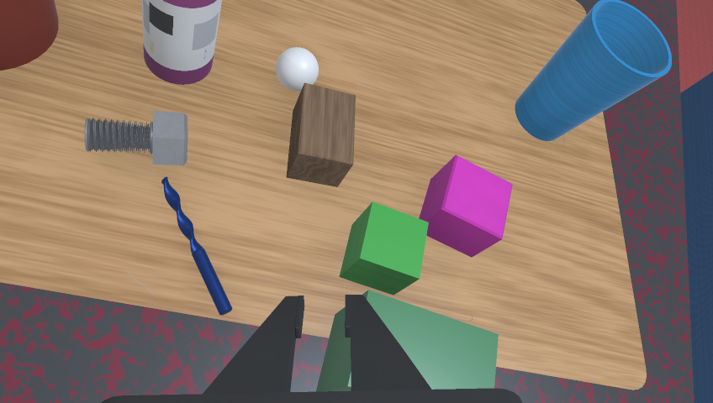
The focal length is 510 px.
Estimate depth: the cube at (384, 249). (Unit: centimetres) ~29.9 centimetres
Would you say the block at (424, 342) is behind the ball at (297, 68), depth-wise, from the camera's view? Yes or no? no
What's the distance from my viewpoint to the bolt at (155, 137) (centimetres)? ~28.7 centimetres
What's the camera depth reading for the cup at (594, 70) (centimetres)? ~36.2 centimetres
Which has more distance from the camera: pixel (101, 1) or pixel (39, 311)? pixel (101, 1)
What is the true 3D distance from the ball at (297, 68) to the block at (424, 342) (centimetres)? ~20.1 centimetres
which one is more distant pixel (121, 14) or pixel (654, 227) pixel (654, 227)
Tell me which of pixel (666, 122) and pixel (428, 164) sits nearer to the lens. pixel (428, 164)
